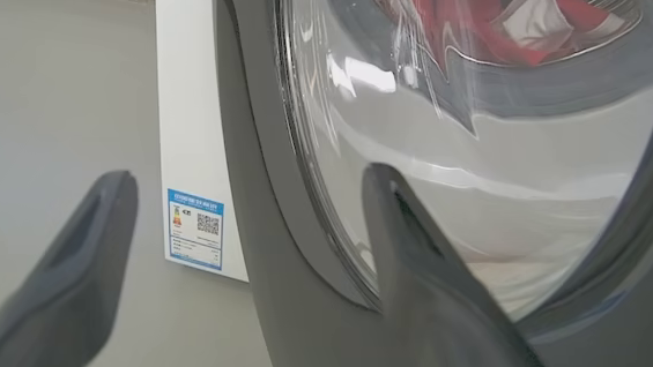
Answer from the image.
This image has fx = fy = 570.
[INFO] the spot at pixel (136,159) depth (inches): 30.0
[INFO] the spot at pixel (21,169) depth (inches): 28.7
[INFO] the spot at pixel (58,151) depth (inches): 30.0
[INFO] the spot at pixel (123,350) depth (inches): 22.6
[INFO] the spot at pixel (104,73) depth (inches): 36.2
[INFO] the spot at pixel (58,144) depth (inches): 30.4
